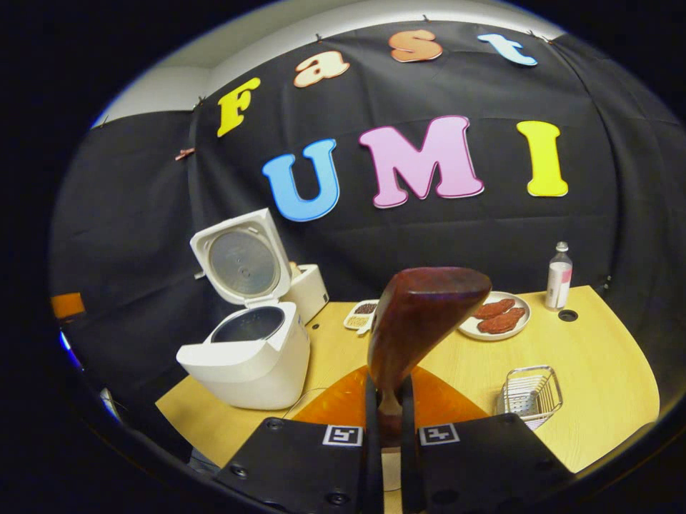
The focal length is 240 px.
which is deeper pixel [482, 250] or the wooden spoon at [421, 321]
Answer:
Pixel [482, 250]
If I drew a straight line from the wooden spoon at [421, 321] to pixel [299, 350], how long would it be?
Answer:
0.442 m
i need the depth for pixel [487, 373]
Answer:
0.310 m
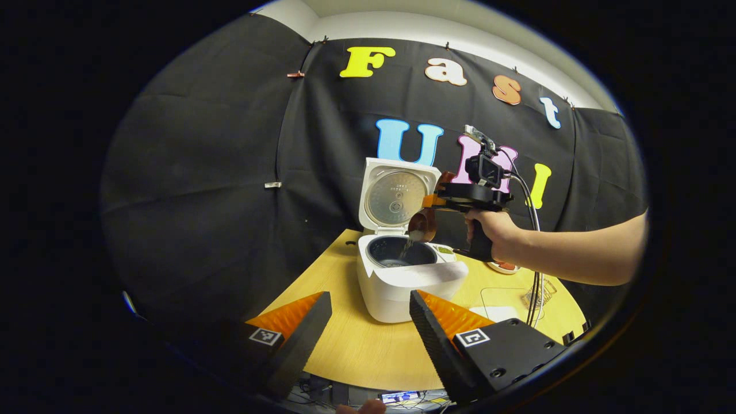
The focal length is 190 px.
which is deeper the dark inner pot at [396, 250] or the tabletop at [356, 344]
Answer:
The dark inner pot
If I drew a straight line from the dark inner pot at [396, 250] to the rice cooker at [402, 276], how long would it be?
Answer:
0.251 m
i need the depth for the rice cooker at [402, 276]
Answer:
0.340 m
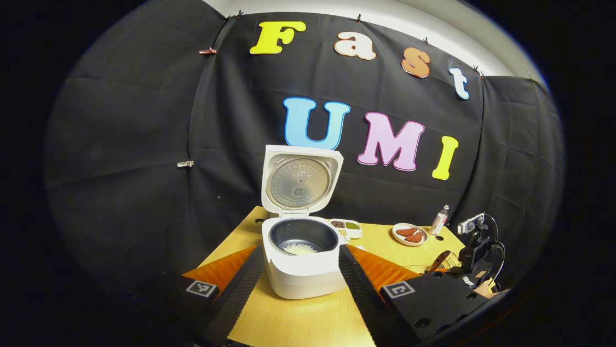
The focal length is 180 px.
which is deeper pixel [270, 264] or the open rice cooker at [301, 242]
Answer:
The open rice cooker at [301, 242]
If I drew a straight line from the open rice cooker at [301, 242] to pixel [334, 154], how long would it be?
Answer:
0.345 m
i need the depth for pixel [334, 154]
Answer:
0.499 m
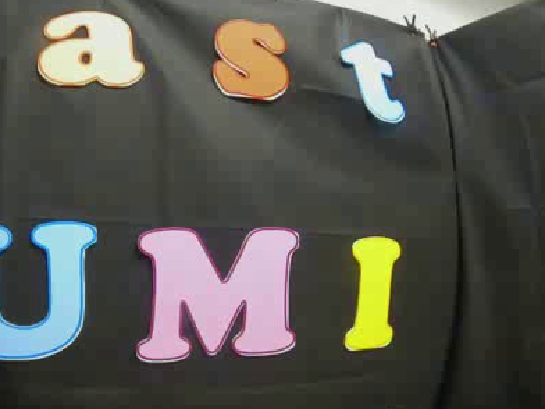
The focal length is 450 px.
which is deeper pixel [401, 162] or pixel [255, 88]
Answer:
Pixel [401, 162]
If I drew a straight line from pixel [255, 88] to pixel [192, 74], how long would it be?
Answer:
0.152 m
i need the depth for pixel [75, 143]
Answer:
0.822 m
